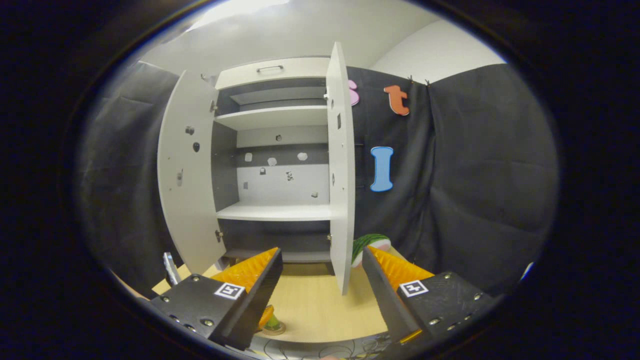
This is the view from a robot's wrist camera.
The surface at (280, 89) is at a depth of 60 cm.
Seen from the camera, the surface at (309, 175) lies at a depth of 83 cm.
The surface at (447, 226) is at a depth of 82 cm.
